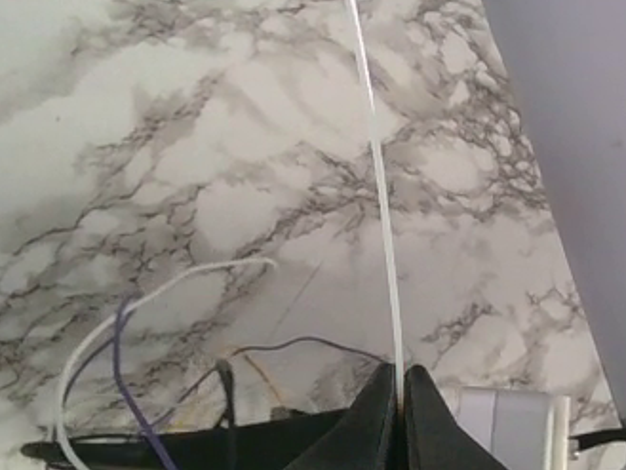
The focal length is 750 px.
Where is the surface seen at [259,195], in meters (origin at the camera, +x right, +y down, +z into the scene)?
(-0.033, -0.026, 0.501)

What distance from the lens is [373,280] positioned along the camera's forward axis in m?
0.55

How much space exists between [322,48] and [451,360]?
26.2cm

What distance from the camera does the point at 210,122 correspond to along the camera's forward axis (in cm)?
49.0

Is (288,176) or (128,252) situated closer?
(128,252)

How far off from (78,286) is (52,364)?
4.3cm

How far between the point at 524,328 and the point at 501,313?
3.5cm

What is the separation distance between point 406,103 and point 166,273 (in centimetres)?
28.5

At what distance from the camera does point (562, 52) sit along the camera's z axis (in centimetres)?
78.9

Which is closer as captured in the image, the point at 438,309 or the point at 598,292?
the point at 438,309

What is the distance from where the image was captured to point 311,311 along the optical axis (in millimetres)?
502

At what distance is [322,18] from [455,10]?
0.19 metres

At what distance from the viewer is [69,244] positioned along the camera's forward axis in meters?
0.41

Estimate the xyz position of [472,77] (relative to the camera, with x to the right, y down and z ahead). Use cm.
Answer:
(15.4, -15.2, 71.3)

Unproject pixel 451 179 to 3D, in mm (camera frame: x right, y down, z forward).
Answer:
(122, -48, 646)

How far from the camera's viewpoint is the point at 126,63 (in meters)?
0.46

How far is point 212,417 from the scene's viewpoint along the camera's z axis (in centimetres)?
43.4

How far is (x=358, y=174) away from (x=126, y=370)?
0.24 metres

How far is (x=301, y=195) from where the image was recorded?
0.53m

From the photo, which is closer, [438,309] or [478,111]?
[438,309]

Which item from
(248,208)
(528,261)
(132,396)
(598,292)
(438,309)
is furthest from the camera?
(598,292)

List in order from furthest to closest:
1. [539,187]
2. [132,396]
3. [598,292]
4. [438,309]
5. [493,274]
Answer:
[598,292]
[539,187]
[493,274]
[438,309]
[132,396]

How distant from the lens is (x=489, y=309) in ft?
2.09
